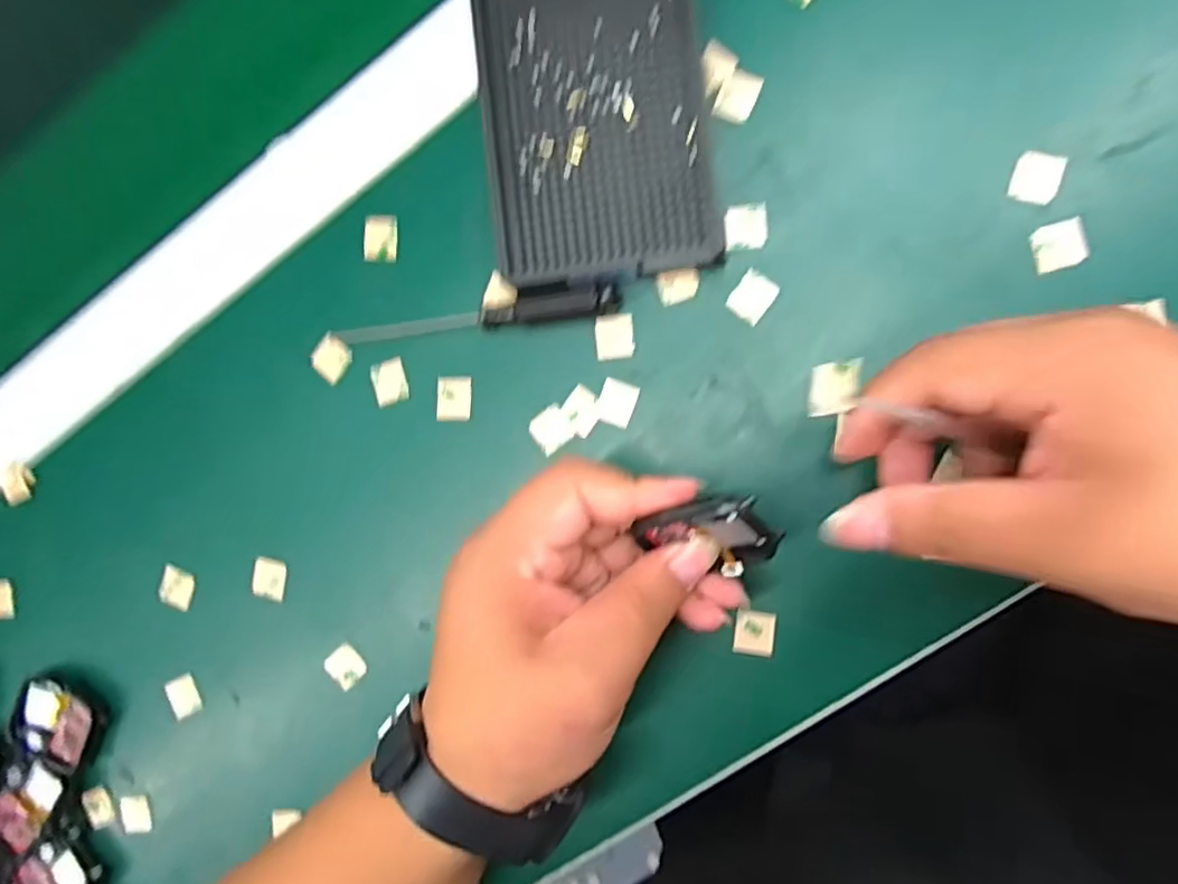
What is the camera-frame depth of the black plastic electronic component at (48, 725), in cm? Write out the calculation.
Opposite edges: (16, 705), (89, 742)
Physical size parallel to the image plane ≈ 4.0 cm
Apparent size = sqrt((89 - 16)^2 + (742 - 705)^2) = 82 px
Focal length ≈ 710 px
Depth = focal length * physical size / apparent size = 710 * 4.0 / 82 = 34.6 cm
